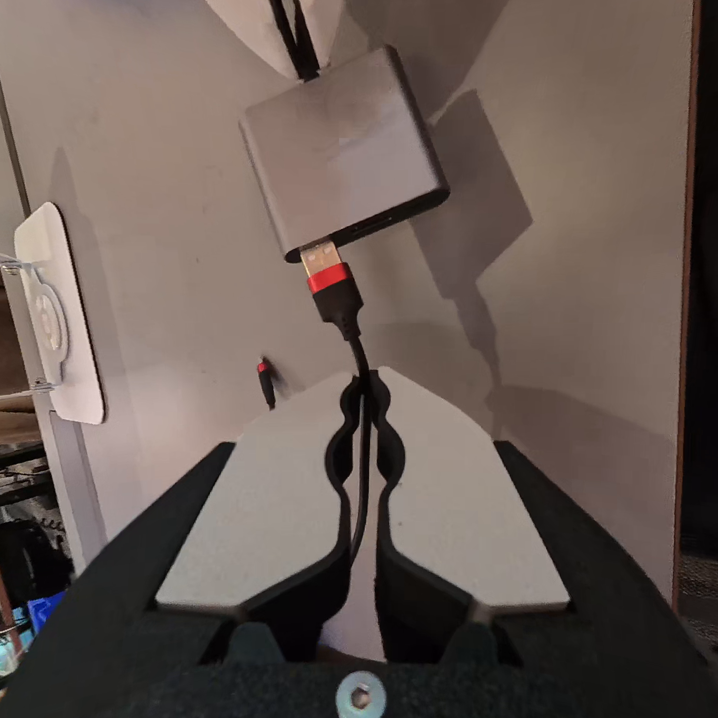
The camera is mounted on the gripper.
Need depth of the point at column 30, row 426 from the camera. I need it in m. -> 1.363 m, roughly.
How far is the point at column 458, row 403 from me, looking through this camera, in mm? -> Close to 183 mm.
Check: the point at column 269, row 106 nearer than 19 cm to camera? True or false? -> True
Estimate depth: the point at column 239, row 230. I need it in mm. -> Looks like 265 mm.
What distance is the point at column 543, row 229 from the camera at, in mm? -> Maybe 155 mm.
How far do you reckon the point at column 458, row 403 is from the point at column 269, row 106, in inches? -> approx 5.1 in
